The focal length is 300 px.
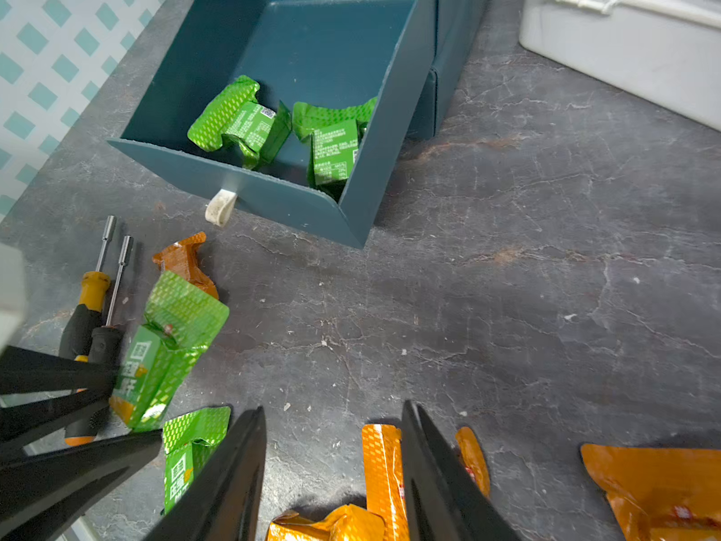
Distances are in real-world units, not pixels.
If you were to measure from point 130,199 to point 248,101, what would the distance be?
25.3 cm

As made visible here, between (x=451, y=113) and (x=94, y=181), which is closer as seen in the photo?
(x=451, y=113)

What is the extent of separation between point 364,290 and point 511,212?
131mm

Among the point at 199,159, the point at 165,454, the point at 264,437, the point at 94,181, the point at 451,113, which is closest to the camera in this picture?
the point at 264,437

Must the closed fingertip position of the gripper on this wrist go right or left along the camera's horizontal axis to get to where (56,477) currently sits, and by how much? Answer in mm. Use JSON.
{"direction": "left", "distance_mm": 117}

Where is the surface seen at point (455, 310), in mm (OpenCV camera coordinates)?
(70, 28, 241)

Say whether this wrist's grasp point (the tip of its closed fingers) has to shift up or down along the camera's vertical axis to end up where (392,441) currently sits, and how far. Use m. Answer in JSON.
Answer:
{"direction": "down", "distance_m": 0.059}

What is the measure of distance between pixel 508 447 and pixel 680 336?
122mm

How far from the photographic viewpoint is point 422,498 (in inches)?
3.37

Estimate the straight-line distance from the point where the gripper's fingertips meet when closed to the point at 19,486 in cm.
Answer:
12.0

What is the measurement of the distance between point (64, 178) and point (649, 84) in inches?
27.26

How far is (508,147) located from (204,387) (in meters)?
0.332

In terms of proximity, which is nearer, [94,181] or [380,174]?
[380,174]

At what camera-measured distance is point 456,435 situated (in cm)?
20.8

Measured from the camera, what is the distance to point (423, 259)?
10.19 inches

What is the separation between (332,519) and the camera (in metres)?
0.201

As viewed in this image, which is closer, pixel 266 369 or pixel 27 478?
pixel 27 478

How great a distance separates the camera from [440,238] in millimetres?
262

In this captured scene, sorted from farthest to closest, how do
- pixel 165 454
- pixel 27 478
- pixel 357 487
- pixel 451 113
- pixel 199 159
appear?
pixel 451 113
pixel 165 454
pixel 357 487
pixel 199 159
pixel 27 478

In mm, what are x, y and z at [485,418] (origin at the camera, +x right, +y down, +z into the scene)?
(82, 91, 215)

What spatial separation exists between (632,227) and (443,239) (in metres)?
0.126

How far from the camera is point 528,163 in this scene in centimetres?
26.8

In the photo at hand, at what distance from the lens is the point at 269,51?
26.8 cm

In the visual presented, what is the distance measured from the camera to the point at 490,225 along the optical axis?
0.258 meters

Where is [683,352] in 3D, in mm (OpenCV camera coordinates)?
(194, 46, 208)

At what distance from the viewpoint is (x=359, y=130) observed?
0.674ft

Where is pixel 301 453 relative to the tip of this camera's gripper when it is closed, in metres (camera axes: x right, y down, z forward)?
(-0.035, 0.080, 0.132)
